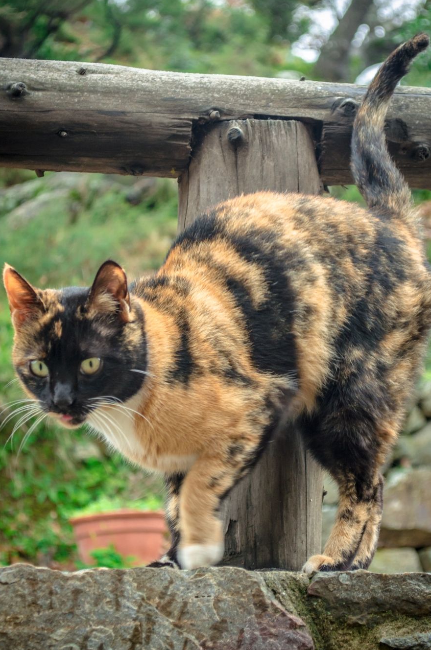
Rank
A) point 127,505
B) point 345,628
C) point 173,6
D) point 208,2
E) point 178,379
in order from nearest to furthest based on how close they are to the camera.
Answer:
point 345,628
point 178,379
point 127,505
point 173,6
point 208,2

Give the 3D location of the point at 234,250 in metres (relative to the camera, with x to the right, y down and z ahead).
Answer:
(0.06, -0.24, 2.44)

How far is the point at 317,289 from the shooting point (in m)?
2.37

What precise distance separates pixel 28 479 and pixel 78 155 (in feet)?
12.6

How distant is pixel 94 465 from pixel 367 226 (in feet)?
15.0

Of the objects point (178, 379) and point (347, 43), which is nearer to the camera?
point (178, 379)

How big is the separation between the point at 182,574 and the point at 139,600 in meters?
0.13

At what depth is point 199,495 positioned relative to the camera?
2163mm

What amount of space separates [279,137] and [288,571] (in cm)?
154

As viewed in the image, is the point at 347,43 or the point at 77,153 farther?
the point at 347,43

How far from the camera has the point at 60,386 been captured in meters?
2.16

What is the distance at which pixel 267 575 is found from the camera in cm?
189

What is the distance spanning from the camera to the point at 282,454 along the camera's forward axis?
260 centimetres

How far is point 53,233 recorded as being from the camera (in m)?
7.17

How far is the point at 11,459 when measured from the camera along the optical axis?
19.3 ft

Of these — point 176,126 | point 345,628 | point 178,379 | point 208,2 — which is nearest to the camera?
point 345,628

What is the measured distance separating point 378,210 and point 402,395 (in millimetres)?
682

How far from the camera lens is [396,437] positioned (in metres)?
2.50

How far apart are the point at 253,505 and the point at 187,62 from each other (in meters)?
7.50

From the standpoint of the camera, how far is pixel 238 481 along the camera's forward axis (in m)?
2.23

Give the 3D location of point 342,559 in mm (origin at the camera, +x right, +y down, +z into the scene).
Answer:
(396, 733, 2326)

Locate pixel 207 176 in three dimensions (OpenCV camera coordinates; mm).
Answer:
(-30, -556, 2791)

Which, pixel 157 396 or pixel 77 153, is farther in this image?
pixel 77 153
